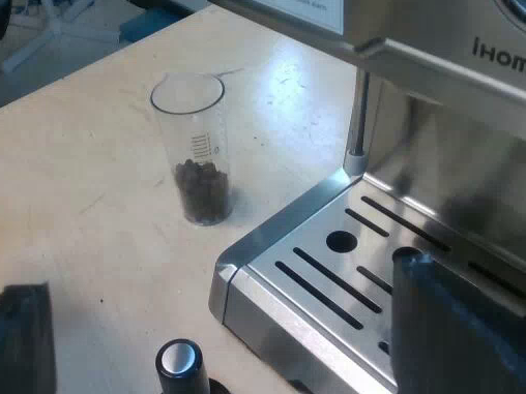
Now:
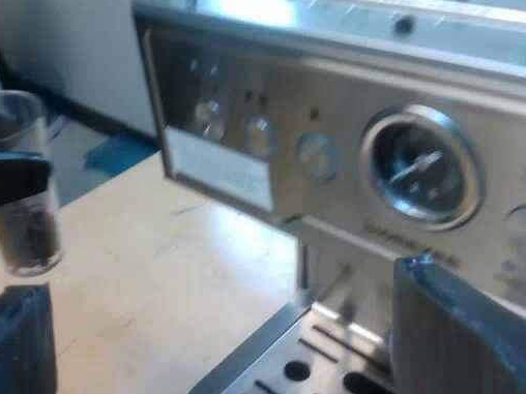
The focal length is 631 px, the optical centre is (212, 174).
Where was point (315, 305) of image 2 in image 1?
[366, 175]
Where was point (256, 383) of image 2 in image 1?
[295, 250]
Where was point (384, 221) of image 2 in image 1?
[503, 40]
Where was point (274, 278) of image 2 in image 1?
[319, 149]
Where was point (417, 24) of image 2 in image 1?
out of view
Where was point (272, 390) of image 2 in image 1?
[313, 259]
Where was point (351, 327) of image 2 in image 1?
[405, 200]
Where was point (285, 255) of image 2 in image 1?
[332, 125]
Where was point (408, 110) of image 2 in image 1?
out of view
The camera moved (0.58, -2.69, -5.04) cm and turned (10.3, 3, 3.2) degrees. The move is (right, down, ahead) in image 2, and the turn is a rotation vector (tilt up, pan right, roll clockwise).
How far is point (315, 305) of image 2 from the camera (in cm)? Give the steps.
In image 1: (366, 175)
Lens distortion: small
Without the rotation = (366, 175) rotated by (-10.3, -3, -3.2) degrees = (336, 281)
Disparity in y = 281 − 305 = -24 px
Pixels from centre = 281 − 174 = 107 px
Depth = (focal length × move down − pixels from centre × move ahead) ÷ disparity = (631 × (-2.69) − 107 × (-5.04)) ÷ (-24) = (-1697.39 − (-539.28)) ÷ (-24) = -1158.11 ÷ (-24) = 48.3 cm
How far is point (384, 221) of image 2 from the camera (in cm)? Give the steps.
In image 1: (503, 40)
Lens distortion: small
Without the rotation = (503, 40) rotated by (-10.3, -3, -3.2) degrees = (453, 143)
Disparity in y = 143 − 221 = -78 px
Pixels from centre = 143 − 174 = -31 px
Depth = (focal length × move down − pixels from centre × move ahead) ÷ disparity = (631 × (-2.69) − (-31) × (-5.04)) ÷ (-78) = (-1697.39 − 156.24) ÷ (-78) = -1853.63 ÷ (-78) = 23.8 cm
